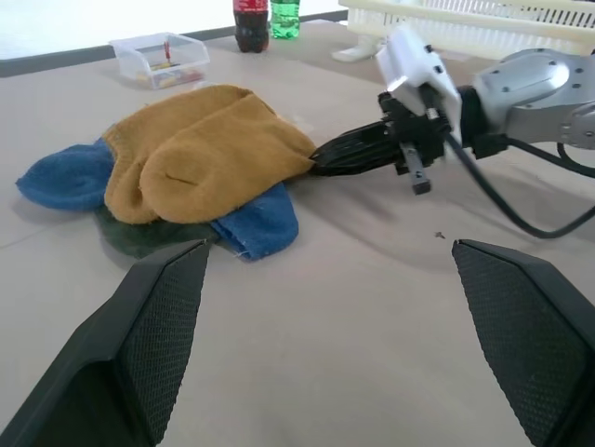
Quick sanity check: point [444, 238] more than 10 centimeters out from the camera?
Yes
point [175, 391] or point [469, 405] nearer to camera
Point [175, 391]
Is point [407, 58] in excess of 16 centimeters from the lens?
Yes
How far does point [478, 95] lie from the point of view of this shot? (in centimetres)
25.9 centimeters
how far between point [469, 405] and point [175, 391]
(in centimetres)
14.2 centimeters
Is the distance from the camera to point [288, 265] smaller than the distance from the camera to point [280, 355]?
No
